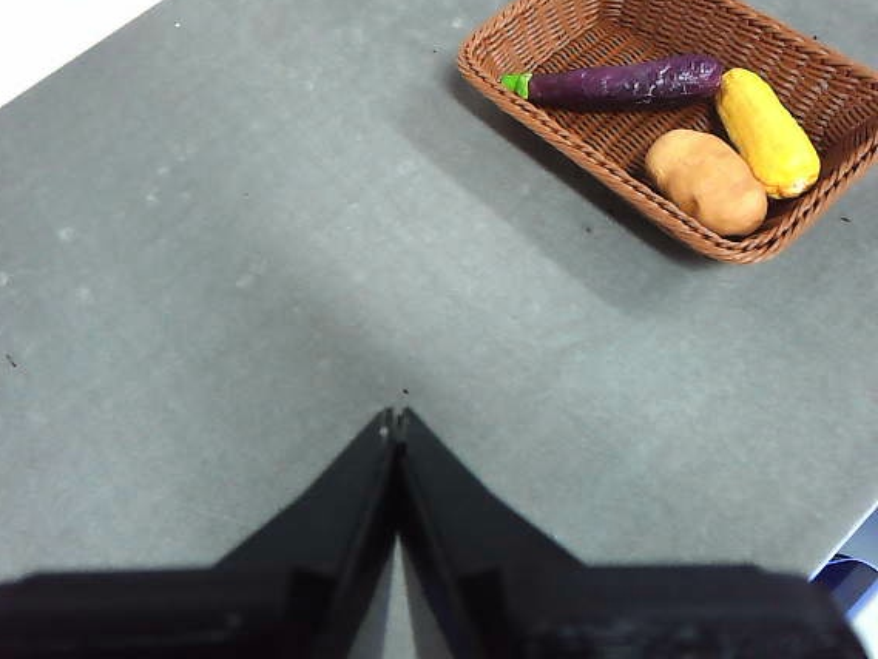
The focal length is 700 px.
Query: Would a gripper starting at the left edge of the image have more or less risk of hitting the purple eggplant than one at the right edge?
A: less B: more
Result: A
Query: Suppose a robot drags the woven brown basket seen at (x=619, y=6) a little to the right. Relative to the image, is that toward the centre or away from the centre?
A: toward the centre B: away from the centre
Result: B
